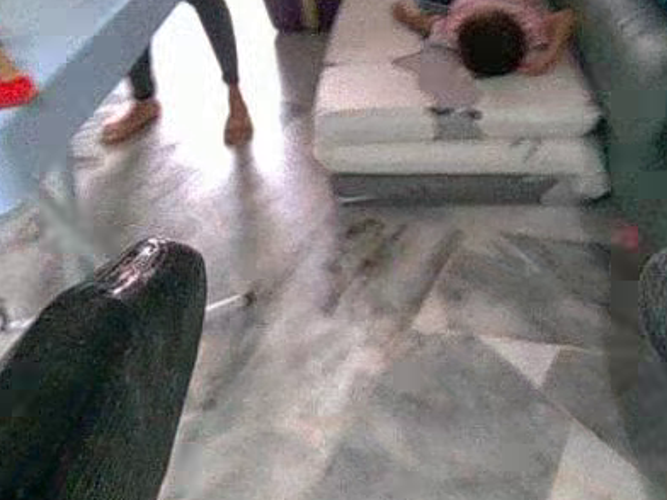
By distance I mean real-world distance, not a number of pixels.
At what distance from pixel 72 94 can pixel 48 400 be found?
38.3 centimetres

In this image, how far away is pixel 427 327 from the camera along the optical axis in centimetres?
120.9

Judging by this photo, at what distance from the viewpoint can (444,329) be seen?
1202 millimetres

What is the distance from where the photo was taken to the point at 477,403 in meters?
1.080

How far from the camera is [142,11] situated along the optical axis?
1.730 feet

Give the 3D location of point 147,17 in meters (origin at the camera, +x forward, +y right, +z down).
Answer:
(0.529, -0.143, -0.179)

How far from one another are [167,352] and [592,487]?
1.001 m

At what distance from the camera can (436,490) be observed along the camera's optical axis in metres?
0.980

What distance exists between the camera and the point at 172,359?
3.54 inches

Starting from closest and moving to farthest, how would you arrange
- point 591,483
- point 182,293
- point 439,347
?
point 182,293 → point 591,483 → point 439,347

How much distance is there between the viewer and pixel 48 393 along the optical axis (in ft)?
0.216

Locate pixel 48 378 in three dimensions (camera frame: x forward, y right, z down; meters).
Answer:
(0.067, -0.027, 0.012)

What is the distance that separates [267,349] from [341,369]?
0.447 ft

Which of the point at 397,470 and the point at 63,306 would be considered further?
the point at 397,470

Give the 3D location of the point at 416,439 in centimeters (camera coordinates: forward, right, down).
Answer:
(104.5, 12.4, 28.2)

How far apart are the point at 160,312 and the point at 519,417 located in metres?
1.046

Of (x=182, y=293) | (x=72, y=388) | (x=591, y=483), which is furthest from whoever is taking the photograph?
(x=591, y=483)

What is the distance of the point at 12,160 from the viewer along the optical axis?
35.6cm

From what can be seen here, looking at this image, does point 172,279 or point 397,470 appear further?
point 397,470

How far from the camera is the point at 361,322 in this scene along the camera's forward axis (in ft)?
4.049

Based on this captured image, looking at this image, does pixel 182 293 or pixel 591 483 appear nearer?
pixel 182 293

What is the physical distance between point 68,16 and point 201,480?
2.410ft

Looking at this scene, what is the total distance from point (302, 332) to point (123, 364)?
116.3 cm
